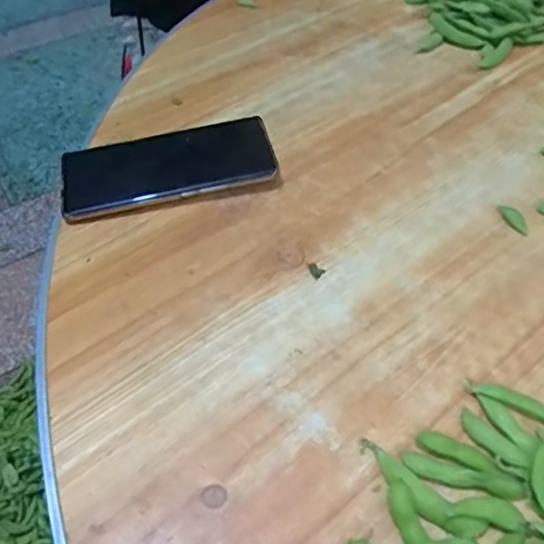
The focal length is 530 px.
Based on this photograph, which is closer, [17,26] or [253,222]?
[253,222]

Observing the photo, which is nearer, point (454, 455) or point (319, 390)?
point (454, 455)

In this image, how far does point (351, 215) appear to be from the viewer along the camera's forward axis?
0.397 m

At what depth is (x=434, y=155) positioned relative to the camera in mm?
437

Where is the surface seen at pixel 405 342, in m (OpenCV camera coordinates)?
(0.083, 0.044, 0.331)

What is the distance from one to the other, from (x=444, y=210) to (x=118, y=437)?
0.899 feet

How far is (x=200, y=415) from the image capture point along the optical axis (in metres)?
0.304

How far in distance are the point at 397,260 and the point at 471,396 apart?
0.105m

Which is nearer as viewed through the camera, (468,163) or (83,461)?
(83,461)

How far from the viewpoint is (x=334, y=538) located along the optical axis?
263mm

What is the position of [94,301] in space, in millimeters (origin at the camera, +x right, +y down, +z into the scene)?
(-118, 20, 354)

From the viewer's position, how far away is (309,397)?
0.309 meters

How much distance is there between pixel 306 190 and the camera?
0.411m

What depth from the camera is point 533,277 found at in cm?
35.9

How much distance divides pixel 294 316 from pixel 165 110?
240 mm

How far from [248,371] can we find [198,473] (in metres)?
0.065

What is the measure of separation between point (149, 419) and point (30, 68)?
147.2 cm

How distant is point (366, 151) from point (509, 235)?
13.2 centimetres

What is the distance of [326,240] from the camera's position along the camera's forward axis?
38.3 centimetres

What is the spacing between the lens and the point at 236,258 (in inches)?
14.70

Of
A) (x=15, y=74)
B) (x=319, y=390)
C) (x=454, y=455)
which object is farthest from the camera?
(x=15, y=74)

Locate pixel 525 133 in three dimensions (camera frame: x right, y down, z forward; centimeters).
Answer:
(21.5, -11.7, 45.3)

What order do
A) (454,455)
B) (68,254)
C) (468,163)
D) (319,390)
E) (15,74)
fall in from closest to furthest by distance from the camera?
(454,455) < (319,390) < (68,254) < (468,163) < (15,74)
